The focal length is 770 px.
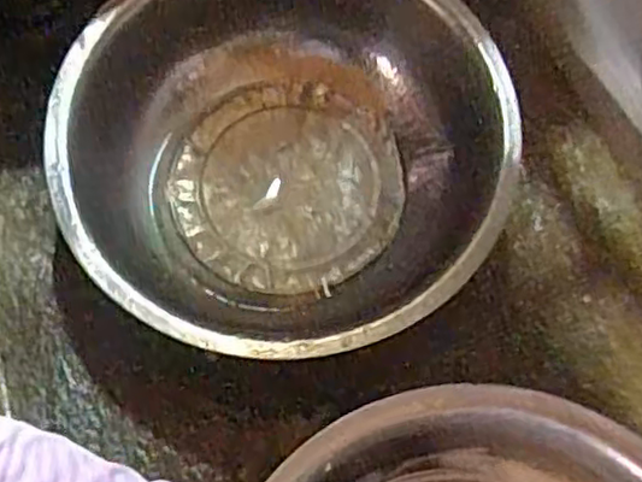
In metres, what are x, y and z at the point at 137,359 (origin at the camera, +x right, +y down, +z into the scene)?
(-0.177, 0.114, 0.745)

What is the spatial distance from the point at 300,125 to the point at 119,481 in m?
0.546

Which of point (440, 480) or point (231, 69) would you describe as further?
point (231, 69)

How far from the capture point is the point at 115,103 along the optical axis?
76.3 centimetres

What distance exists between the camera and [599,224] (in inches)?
31.17

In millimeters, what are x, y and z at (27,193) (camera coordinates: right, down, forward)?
(-304, -49, 798)

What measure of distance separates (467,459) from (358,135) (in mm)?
370

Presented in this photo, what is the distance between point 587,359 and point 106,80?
0.536m

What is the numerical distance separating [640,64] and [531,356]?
29.3 centimetres

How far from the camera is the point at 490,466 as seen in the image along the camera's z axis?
2.140 ft

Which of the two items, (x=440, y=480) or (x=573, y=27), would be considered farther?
(x=573, y=27)

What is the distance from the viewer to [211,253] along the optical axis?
2.542 feet

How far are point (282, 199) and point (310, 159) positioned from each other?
0.177 ft

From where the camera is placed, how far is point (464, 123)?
0.787 meters

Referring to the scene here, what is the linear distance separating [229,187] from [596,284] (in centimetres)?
38.3

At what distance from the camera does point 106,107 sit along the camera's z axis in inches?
29.78

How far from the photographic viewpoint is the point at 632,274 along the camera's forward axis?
2.518 ft

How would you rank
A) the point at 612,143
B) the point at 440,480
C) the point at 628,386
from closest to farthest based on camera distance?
the point at 440,480
the point at 628,386
the point at 612,143

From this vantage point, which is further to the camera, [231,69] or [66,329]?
[231,69]

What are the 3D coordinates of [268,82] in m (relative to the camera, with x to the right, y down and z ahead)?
(-0.058, -0.172, 0.841)

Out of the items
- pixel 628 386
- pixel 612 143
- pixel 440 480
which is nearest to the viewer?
pixel 440 480

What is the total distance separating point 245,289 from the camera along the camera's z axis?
77.2cm

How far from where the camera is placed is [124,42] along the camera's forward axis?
75.6 cm
